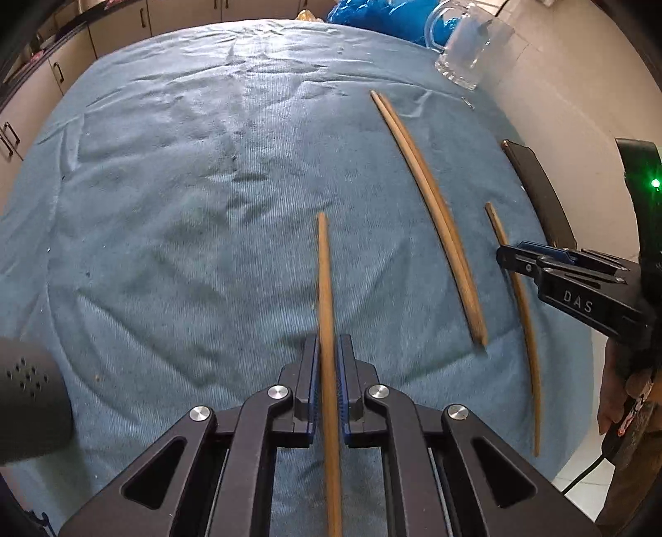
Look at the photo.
### Is the gap between the camera and the spot at pixel [172, 269] smaller than 20 cm? (yes/no)
yes

### Guess how far the spot at pixel [492, 210] is from the lens. Report lengths in centimeters.
18.7 cm

### Using depth, how far is the spot at pixel [422, 194] from the spot at pixel [492, 210]? Report lengths in centimeters.
7.6 cm

